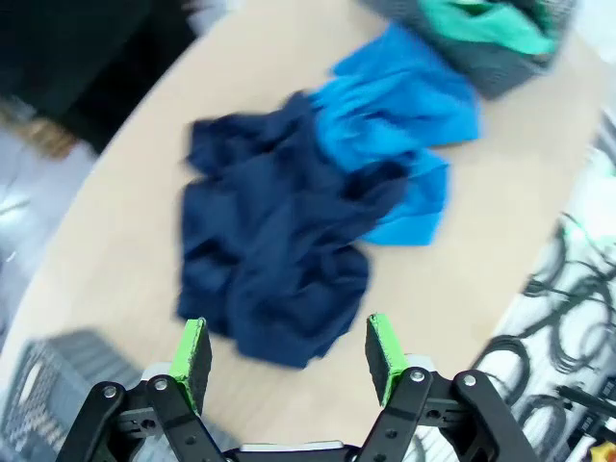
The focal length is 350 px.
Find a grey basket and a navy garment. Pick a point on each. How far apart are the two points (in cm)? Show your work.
Grey basket: at (495, 67), depth ≈ 36.7 cm
Navy garment: at (274, 274), depth ≈ 36.0 cm
Difference across the image ≈ 37.5 cm
Depth difference = 36.7 - 36.0 = 0.7 cm
Straight-line distance = sqrt(difference across the image^2 + depth difference^2) = sqrt(37.5^2 + 0.7^2) = 37.5 cm
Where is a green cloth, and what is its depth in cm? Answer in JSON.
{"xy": [484, 21], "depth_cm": 27.7}
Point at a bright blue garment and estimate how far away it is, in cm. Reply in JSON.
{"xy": [395, 101], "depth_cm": 38.3}
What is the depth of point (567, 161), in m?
0.447
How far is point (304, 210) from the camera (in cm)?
34.1
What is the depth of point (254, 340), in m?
0.357
